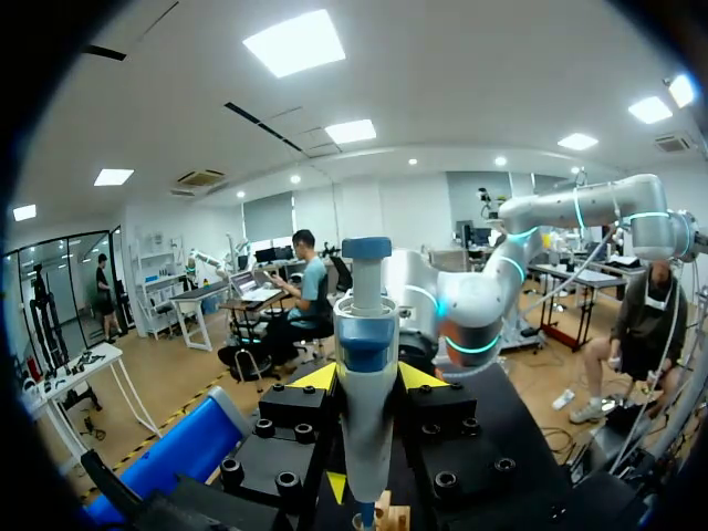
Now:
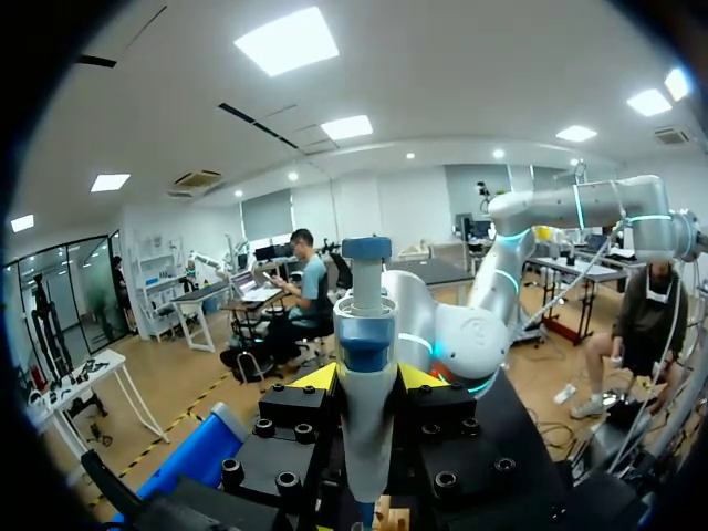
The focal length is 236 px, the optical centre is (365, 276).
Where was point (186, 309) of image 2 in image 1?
[185, 307]
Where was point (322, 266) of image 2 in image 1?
[322, 267]
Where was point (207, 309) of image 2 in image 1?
[206, 308]
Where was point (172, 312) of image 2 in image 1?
[170, 310]
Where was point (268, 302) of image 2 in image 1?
[267, 303]
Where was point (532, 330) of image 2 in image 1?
[531, 336]
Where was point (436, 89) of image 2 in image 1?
[440, 94]
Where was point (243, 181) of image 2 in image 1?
[246, 182]
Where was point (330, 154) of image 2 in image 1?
[333, 157]
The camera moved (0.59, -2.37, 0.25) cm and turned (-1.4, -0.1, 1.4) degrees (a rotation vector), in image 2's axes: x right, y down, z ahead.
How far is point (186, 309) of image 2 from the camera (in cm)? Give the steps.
Same point in image 1: (185, 307)
Lens distortion: too large to triangulate
Depth ≈ 292.4 cm
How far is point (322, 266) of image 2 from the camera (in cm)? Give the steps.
Same point in image 1: (322, 267)
Lens distortion: small
Without the rotation = (322, 267) rotated by (1.4, 0.1, -1.4) degrees = (322, 262)
Shift in y = 262 - 266 = -4 px, too small to triangulate
Depth ≈ 181.0 cm
